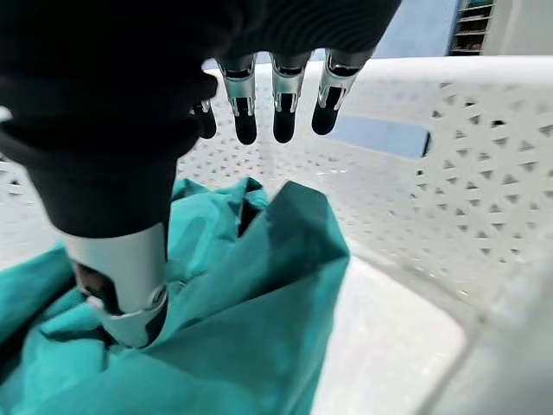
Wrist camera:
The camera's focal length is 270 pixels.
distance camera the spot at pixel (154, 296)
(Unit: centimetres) 6.5 centimetres from the camera.
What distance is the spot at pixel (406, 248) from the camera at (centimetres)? Roughly 22.4 centimetres from the viewpoint.
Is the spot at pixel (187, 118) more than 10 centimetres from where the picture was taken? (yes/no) no
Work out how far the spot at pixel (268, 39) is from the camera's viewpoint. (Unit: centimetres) Depth: 6.5 centimetres.
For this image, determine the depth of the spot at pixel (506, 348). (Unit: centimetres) It's about 13.1 centimetres away.
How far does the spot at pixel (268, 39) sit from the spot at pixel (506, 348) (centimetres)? Just about 17.0 centimetres.
